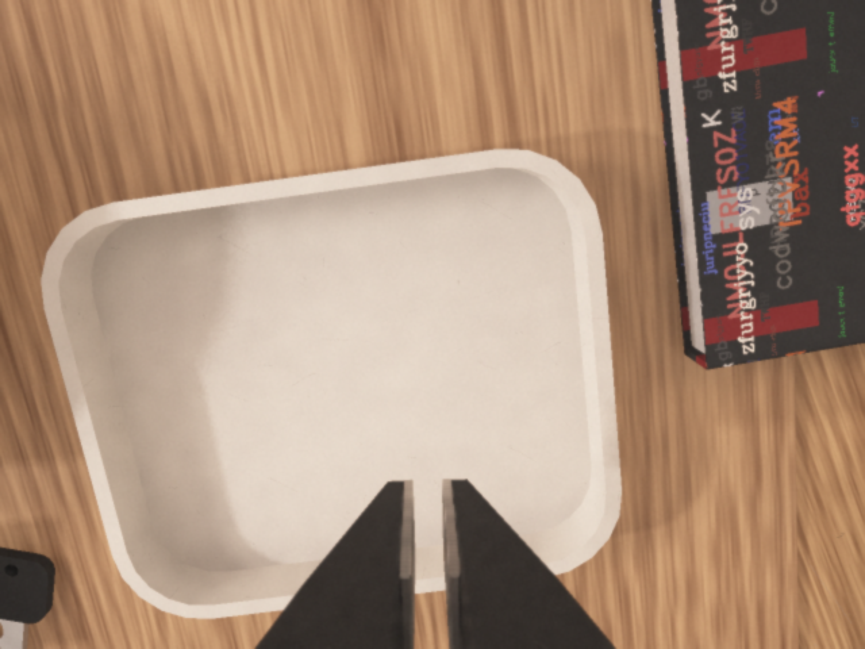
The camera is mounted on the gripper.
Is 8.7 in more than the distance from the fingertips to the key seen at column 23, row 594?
yep

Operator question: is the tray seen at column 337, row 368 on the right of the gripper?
nope

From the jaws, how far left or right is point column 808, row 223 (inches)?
right: 3.6 in

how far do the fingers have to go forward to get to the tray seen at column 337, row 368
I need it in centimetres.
4.6 cm

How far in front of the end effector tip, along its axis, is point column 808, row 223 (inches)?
1.2 in

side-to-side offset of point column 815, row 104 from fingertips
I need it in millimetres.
right: 90 mm

